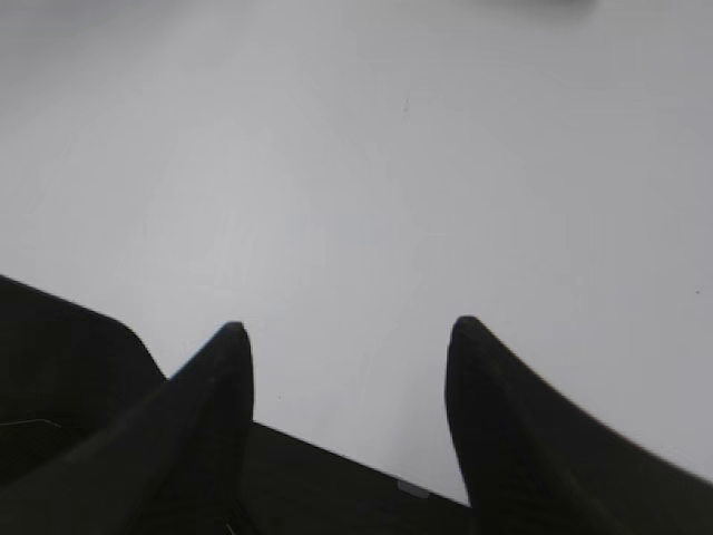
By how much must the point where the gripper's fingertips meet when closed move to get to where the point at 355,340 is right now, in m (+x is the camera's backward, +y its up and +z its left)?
(-0.204, -0.030, 0.000)

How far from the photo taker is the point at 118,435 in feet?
0.252

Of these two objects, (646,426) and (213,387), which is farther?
(646,426)

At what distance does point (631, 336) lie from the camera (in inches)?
13.44

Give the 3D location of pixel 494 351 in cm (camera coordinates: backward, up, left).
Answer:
(-10.1, -1.9, -2.5)

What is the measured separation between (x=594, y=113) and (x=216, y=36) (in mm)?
280

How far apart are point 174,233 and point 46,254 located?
0.242 feet

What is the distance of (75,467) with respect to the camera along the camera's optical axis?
69 millimetres

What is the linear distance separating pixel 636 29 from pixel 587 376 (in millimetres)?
284

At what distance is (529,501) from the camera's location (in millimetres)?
75

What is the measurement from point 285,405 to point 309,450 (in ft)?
0.096

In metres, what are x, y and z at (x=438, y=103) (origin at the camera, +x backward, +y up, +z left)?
(-0.393, 0.104, -0.057)

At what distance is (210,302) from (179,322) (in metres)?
0.020

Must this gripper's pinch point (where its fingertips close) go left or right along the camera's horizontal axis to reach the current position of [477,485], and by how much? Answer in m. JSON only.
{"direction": "right", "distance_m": 0.023}

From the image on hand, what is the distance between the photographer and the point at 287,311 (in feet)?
1.075

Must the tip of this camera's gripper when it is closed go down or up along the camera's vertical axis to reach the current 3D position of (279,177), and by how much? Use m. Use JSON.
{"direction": "up", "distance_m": 0.071}

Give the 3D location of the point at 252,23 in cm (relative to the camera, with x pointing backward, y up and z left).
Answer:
(-40.4, 16.4, 7.8)

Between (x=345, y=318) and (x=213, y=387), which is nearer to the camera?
(x=213, y=387)

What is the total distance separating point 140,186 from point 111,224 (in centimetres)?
3.0

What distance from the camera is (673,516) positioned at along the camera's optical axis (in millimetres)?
56

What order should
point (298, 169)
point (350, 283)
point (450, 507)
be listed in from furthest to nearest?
point (298, 169) → point (350, 283) → point (450, 507)

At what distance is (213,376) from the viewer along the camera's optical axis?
0.092m

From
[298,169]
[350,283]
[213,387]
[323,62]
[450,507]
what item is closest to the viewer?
[213,387]

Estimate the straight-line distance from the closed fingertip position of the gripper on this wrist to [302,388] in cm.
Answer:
20.1

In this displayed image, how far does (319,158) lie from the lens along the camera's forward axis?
368 millimetres

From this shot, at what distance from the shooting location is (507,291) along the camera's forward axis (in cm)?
34.5
